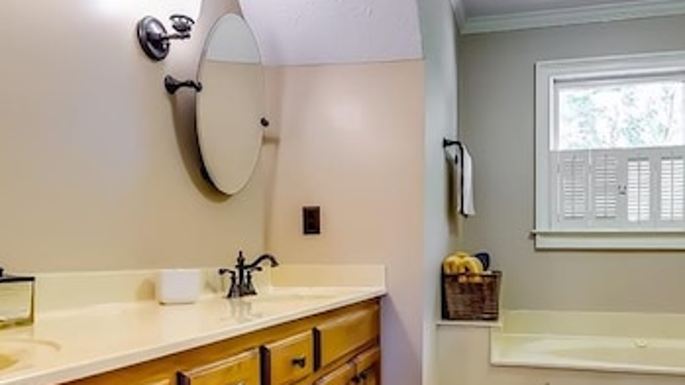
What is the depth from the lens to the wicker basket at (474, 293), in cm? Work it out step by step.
Edge pixels: (440, 296), (500, 296)
Real size across the view: about 27.7 cm
Size in the image = 500 - 440 = 60 px
Focal length: about 550 px
Distance = focal length * real size / size in the image = 550 * 27.7 / 60 = 253.9 cm
